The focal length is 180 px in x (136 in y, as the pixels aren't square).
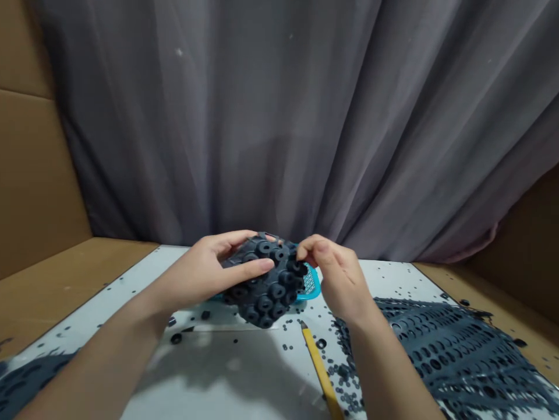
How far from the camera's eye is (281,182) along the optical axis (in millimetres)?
414

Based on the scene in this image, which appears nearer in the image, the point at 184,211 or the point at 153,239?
the point at 184,211

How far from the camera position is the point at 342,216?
0.445 metres

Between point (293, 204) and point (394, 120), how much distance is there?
0.296m

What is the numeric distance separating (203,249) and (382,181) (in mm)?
434

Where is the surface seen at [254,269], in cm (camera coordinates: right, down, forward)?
(-2.2, 7.0, 16.4)

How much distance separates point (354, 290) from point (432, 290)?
49.8 cm

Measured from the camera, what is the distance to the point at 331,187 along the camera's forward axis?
1.372 ft

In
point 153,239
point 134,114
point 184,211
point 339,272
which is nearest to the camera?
point 339,272

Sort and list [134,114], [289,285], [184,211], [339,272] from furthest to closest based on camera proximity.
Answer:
[184,211]
[134,114]
[289,285]
[339,272]

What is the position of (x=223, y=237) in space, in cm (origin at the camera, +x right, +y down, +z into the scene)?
(-5.6, 3.7, 18.6)

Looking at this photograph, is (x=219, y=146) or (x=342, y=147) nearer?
(x=342, y=147)

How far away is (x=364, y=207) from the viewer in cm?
47.4

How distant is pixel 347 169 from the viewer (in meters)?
0.381

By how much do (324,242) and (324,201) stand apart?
0.299m

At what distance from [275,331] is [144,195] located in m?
0.487

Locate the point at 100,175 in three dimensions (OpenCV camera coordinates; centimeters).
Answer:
(-42.8, -11.0, 45.0)

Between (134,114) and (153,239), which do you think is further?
(153,239)

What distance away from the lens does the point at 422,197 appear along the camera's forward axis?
0.455 m

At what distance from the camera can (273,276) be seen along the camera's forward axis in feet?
0.628

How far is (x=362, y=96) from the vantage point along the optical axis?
0.306m

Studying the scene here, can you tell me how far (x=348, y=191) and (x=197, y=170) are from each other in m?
0.341

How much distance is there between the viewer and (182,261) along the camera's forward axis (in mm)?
167
